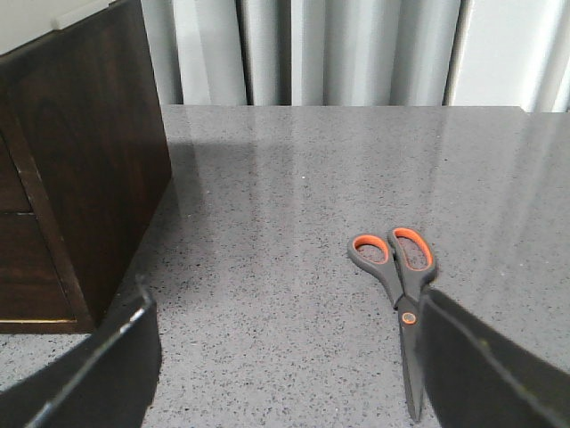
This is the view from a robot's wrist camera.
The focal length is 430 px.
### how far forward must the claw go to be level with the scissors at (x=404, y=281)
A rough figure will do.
About 23 cm.

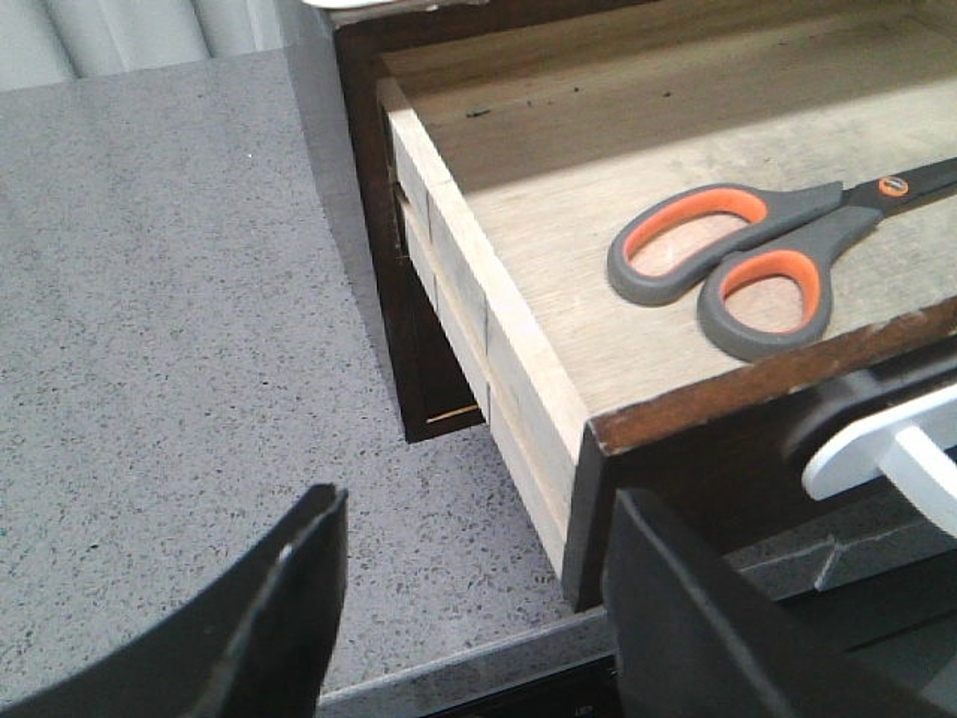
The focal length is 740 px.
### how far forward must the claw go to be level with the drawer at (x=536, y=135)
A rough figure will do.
About 24 cm.

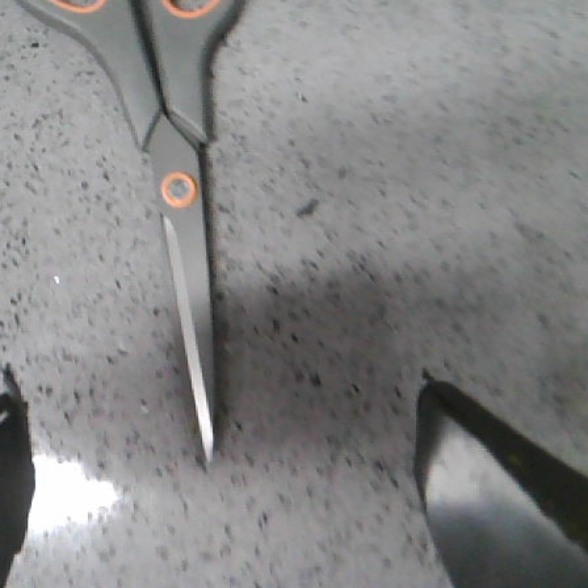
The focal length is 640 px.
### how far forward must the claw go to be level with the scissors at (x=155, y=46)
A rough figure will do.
About 12 cm.

